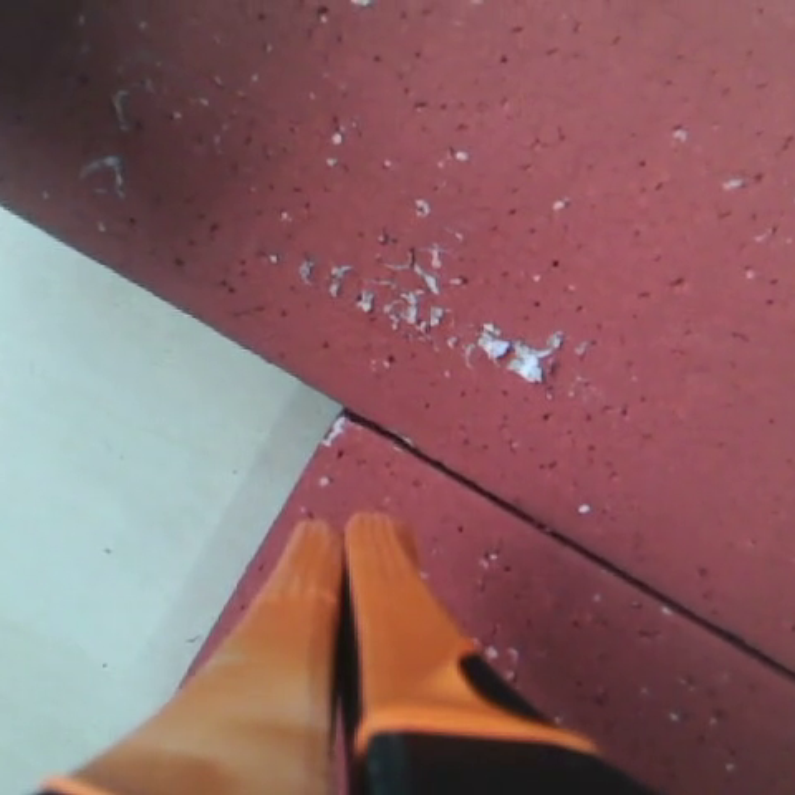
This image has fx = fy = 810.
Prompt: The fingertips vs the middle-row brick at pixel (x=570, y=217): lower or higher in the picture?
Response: Lower

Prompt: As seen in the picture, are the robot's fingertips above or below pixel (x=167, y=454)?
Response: Below

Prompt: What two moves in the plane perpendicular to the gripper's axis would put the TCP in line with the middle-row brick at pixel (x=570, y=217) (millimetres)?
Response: Right: 44 mm, then up: 42 mm

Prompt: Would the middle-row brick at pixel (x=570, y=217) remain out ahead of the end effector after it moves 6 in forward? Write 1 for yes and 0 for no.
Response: 0

